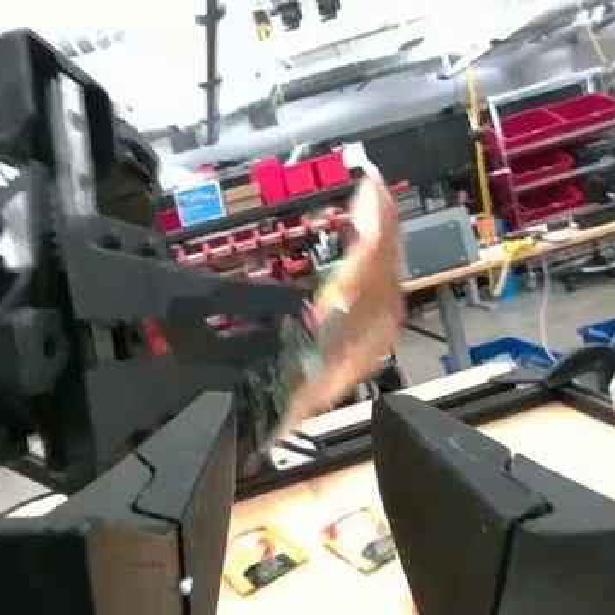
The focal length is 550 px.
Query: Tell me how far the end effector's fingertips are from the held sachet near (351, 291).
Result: 45 mm
